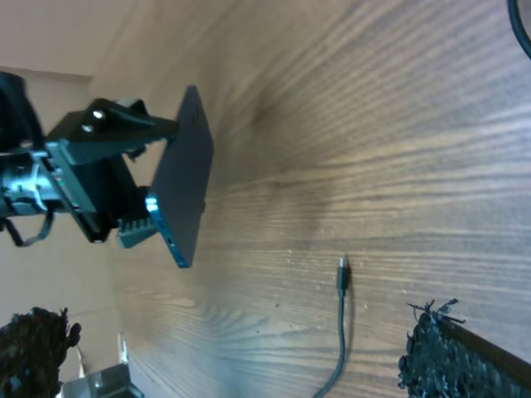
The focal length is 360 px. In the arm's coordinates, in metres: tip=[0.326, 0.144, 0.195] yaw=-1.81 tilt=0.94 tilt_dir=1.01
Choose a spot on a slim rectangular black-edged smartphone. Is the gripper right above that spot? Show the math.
Slim rectangular black-edged smartphone: at (179, 186)
Where the gripper would land: (511, 220)
Error right in the picture: about -0.164 m
Error up in the picture: about 0.015 m
Picture right, in the arm's axes = (cos(yaw), sin(yaw)) = (cos(-1.81), sin(-1.81)) = (-0.237, -0.972)
Picture up, in the arm's axes = (-sin(yaw), cos(yaw)) = (0.972, -0.237)
Move = error right * picture right + error up * picture up = -0.164 * (-0.237, -0.972) + 0.015 * (0.972, -0.237) = (0.053, 0.156) m
Goal = tip + move = (0.326, 0.144) + (0.053, 0.156) = (0.379, 0.300) m
Length of the move = sqrt(0.053^2 + 0.156^2) = 0.165 m
Lined up (within 0.02 m)? 0.165 >= 0.02, so no
